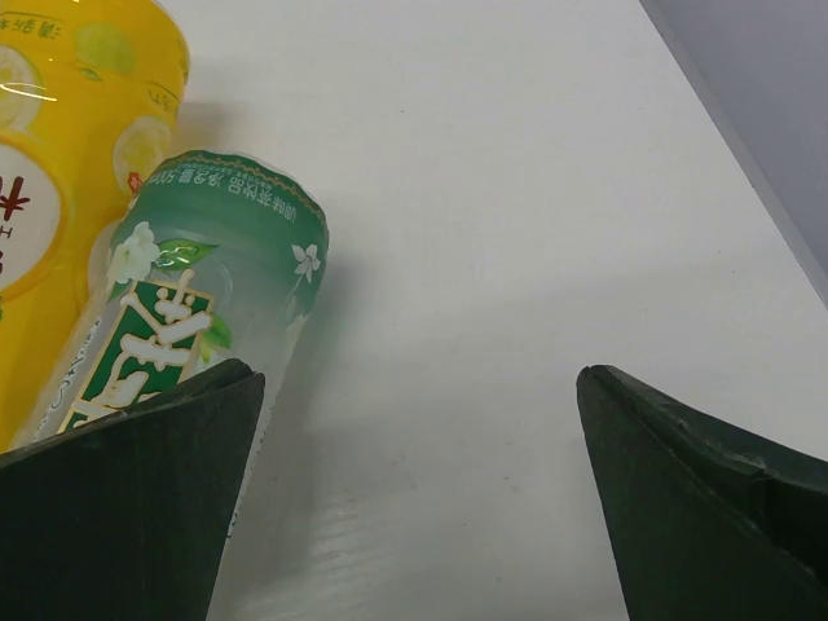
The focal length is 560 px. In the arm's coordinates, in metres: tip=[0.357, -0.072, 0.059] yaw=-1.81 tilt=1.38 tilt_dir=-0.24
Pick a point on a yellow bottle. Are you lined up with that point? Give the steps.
Yellow bottle: at (54, 145)
Where the gripper would land if lowered straight down: (410, 435)
Offset right in the image ≈ -0.114 m
Offset up in the image ≈ 0.070 m
Image right, in the arm's axes = (cos(yaw), sin(yaw)) = (cos(-1.81), sin(-1.81)) = (-0.237, -0.972)
Image up, in the arm's axes = (-sin(yaw), cos(yaw)) = (0.972, -0.237)
Move = offset right × image right + offset up × image up = -0.114 × (-0.237, -0.972) + 0.070 × (0.972, -0.237) = (0.095, 0.094) m
Target = tip + move = (0.357, -0.072) + (0.095, 0.094) = (0.452, 0.022) m
Distance to move = √(0.095² + 0.094²) = 0.134 m
Lined up (within 0.02 m)? 0.134 ≥ 0.02, so no
